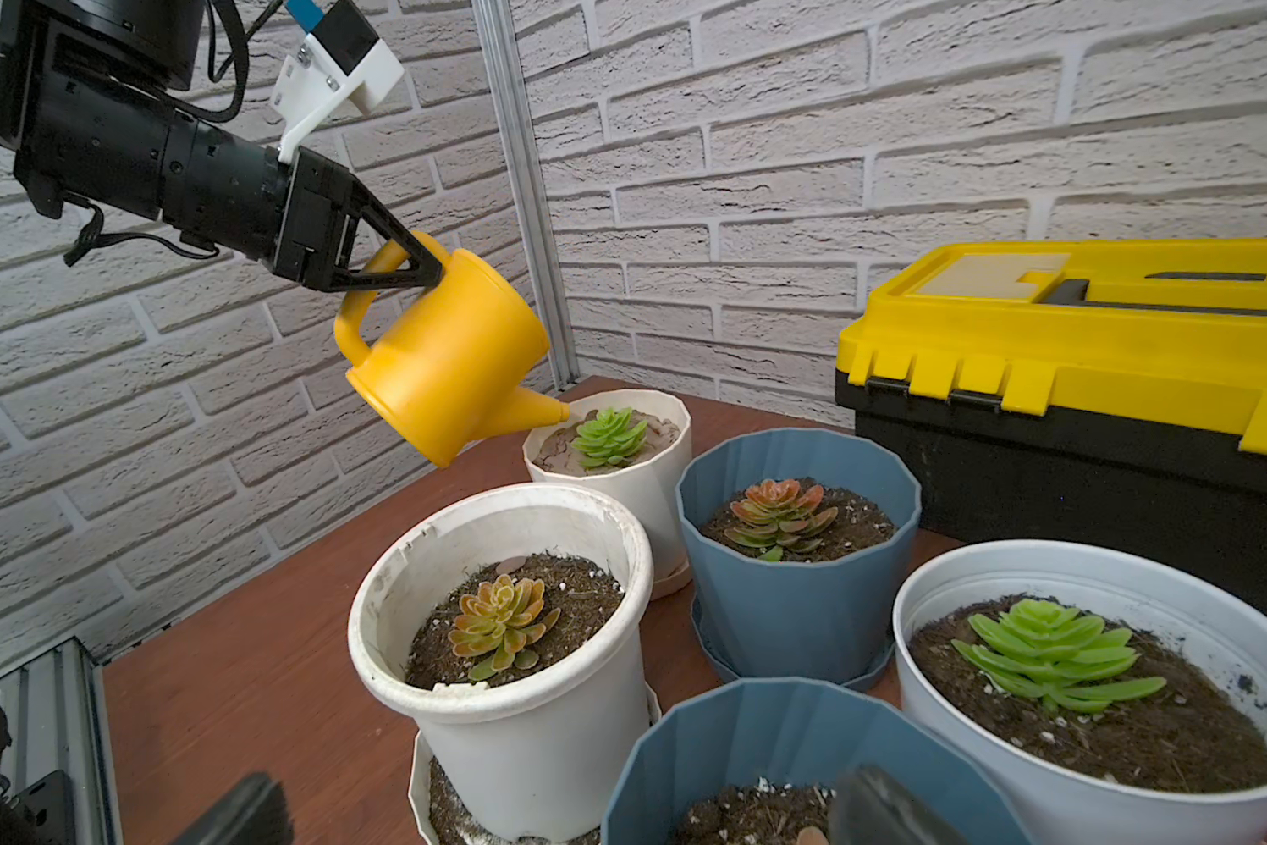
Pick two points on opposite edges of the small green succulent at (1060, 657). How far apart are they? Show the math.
Real span ≈ 4.2 cm
Edge pixels: (1042, 705), (1079, 611)
Span in the image = √((1079 - 1042)² + (705 - 611)²) = 101 px
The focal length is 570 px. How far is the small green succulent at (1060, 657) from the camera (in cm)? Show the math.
Depth = focal length × real span / span in the image = 570 × 4.2 / 101 = 23.7 cm
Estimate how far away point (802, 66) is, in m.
0.539
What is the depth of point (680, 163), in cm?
68.0
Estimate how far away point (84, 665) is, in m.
0.610
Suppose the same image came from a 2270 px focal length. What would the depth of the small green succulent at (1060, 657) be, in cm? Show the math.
Depth = focal length × real span / span in the image = 2270 × 4.2 / 101 = 94.4 cm
